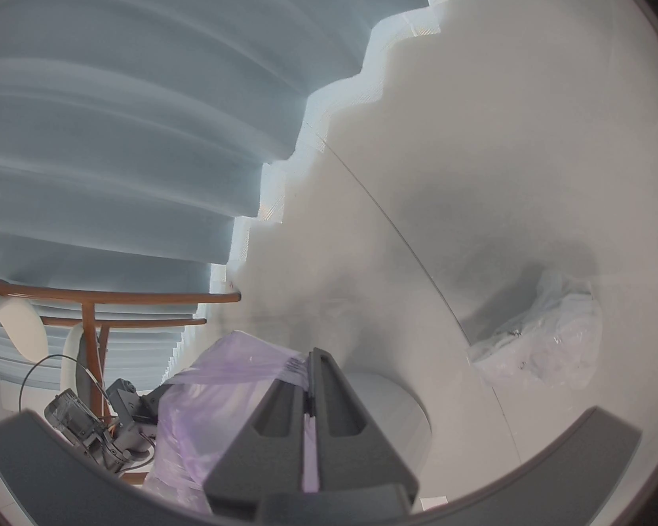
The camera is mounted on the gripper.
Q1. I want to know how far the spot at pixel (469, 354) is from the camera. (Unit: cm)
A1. The depth is 16.1 centimetres.

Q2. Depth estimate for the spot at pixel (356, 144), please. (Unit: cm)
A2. It's roughly 30.5 centimetres from the lens.

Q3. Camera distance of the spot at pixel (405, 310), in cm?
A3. Its depth is about 24.3 centimetres.

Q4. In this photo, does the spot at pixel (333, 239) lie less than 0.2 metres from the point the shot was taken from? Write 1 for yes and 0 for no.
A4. 0

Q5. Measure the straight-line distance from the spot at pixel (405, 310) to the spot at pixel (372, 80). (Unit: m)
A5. Approximately 0.377 metres.

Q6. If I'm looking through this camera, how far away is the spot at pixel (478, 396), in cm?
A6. Approximately 17.0 centimetres.

